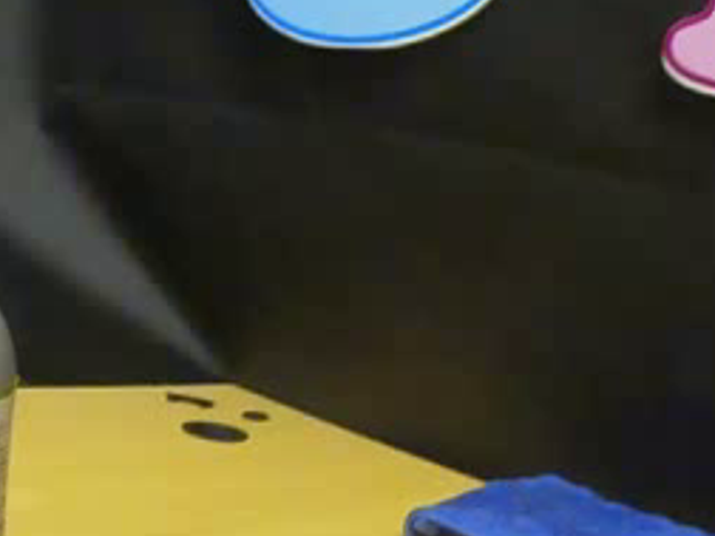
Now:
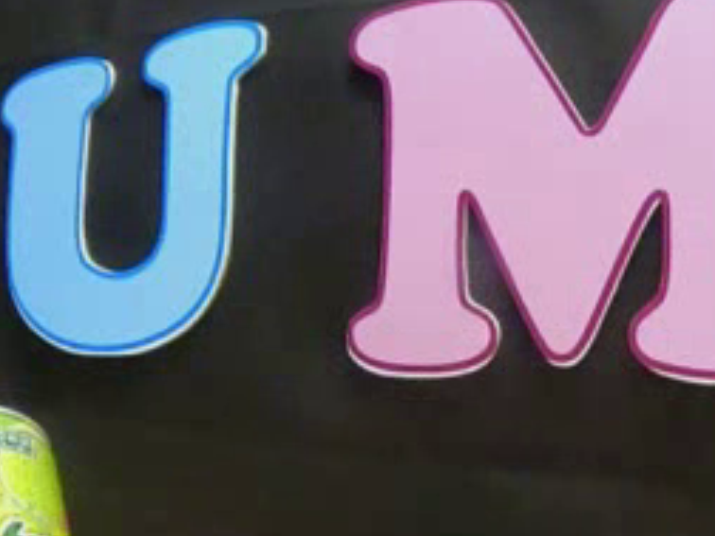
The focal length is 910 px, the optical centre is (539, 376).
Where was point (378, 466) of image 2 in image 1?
[671, 202]
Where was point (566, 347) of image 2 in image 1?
out of view
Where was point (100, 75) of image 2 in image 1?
out of view
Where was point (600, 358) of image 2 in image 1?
out of view
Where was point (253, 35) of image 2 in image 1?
out of view
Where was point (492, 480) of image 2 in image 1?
out of view
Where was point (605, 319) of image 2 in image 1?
out of view
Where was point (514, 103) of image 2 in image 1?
out of view
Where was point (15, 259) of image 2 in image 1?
out of view
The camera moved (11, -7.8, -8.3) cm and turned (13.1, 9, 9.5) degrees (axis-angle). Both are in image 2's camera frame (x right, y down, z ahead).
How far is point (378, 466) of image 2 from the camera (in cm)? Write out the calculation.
Match in image 1: (671, 202)
Lens distortion: too large to triangulate
Depth ≈ 70.4 cm
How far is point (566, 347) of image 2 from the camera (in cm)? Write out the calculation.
Match in image 1: out of view, so can't triangulate
Depth ≈ 64.4 cm
